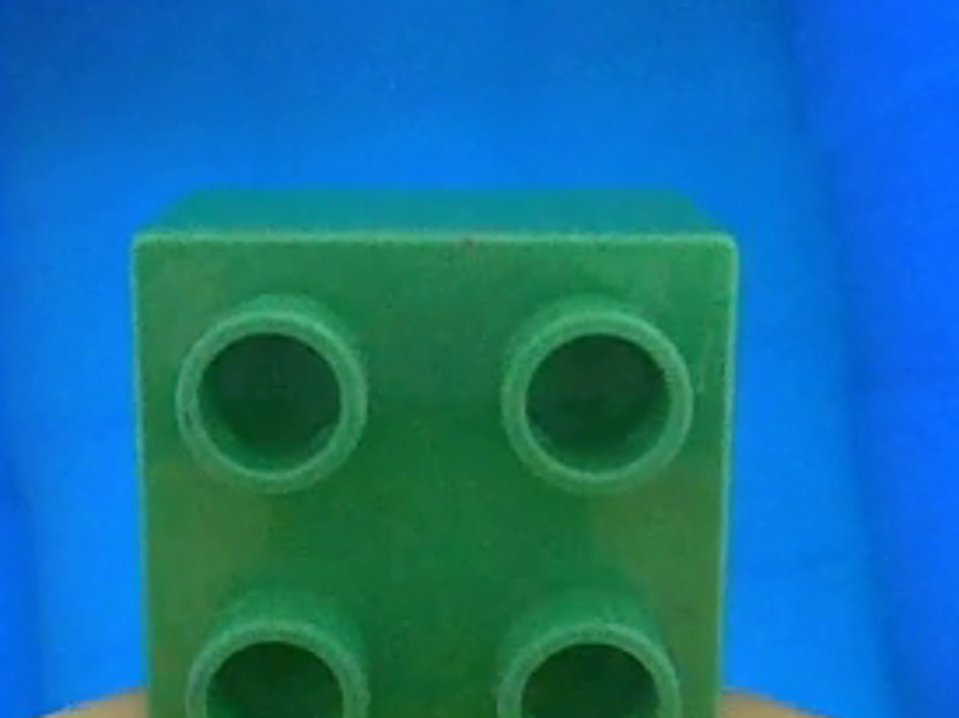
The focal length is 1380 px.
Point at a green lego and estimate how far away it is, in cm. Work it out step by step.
Location: (439, 418)
Edges: (152, 644), (719, 644)
Apparent size = 719 − 152 = 567 px
Actual size ≈ 3.0 cm
Distance = focal length × actual size / apparent size = 1380 × 3.0 / 567 = 7.3 cm
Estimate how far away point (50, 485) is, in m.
0.207
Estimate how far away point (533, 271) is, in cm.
7.0
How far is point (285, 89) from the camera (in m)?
0.215
